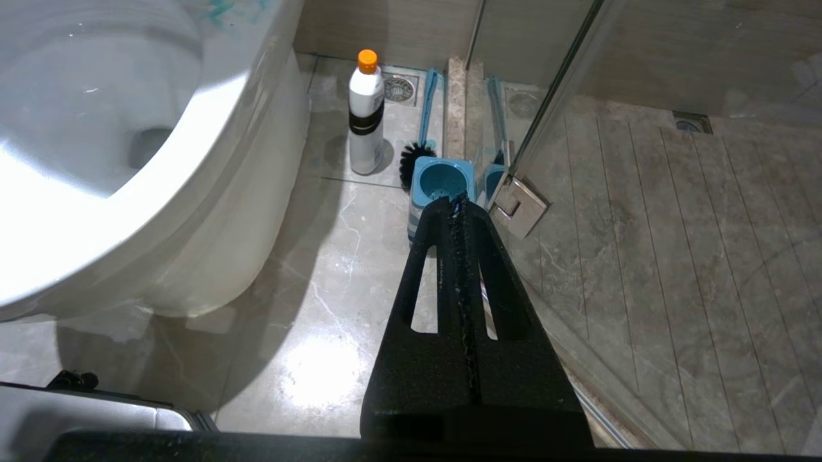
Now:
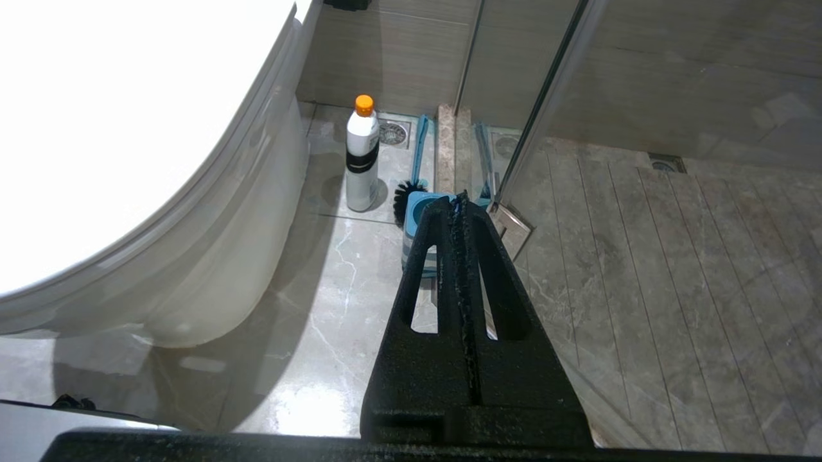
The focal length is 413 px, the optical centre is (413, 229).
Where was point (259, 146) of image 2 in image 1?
[252, 110]
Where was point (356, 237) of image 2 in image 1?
[361, 201]
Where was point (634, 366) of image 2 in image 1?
[645, 338]
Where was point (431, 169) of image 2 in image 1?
[439, 128]
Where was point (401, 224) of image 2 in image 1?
[407, 189]
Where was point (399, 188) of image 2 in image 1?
[406, 151]
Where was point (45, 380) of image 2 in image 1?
[50, 348]
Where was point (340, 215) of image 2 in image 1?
[344, 179]
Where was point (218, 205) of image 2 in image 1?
[208, 178]
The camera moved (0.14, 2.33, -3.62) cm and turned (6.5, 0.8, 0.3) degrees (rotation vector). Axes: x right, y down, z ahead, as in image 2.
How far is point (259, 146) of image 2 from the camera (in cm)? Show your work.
Same point in image 1: (252, 110)
Lens distortion: small
Without the rotation = (252, 110) rotated by (-6.5, -0.8, -0.3) degrees = (249, 160)
Shift in y = 160 - 146 = 14 px
Pixels from centre = 160 - 229 = -69 px
Depth = (focal length × move down - pixels from centre × move ahead) / shift = (413 × 2.33 - (-69) × (-3.62)) / 14 = (962.29 - 249.78) / 14 = 712.51 / 14 = 50.9 cm
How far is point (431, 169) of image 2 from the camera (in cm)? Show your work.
Same point in image 1: (439, 128)
Lens distortion: small
Without the rotation = (439, 128) rotated by (-6.5, -0.8, -0.3) degrees = (432, 176)
Shift in y = 176 - 169 = 7 px, too small to triangulate
Estimated depth ≈ 99.6 cm
